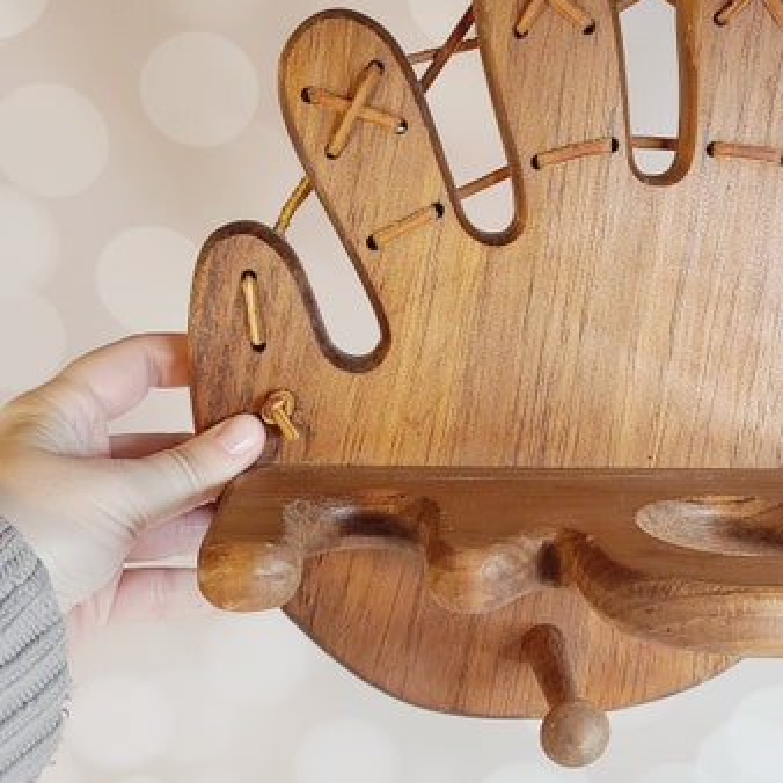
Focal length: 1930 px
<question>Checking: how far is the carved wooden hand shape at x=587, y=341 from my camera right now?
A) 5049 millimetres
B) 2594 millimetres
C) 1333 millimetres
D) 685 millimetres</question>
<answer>D)</answer>
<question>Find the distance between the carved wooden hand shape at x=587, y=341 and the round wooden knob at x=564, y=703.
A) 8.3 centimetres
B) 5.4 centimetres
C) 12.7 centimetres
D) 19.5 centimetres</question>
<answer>C)</answer>
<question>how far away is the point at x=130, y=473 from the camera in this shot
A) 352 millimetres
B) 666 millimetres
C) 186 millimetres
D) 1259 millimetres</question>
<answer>B)</answer>
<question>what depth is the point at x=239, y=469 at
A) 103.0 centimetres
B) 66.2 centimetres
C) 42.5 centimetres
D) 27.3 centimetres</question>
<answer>B)</answer>
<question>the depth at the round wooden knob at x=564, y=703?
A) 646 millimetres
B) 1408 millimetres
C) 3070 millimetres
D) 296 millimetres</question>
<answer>A)</answer>
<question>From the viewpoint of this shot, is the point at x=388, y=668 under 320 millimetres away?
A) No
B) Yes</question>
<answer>A)</answer>
